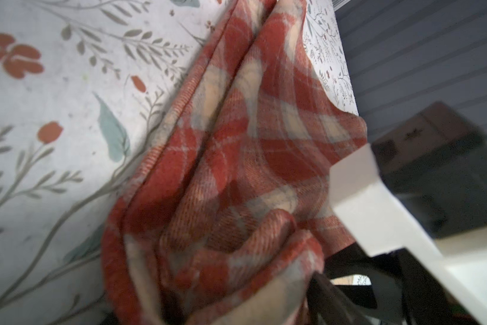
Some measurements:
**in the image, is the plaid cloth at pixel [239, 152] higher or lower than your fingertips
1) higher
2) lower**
1

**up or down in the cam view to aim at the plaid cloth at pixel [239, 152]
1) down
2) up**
2

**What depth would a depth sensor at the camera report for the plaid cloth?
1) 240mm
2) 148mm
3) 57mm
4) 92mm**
2

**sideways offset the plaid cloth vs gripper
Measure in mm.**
6mm right

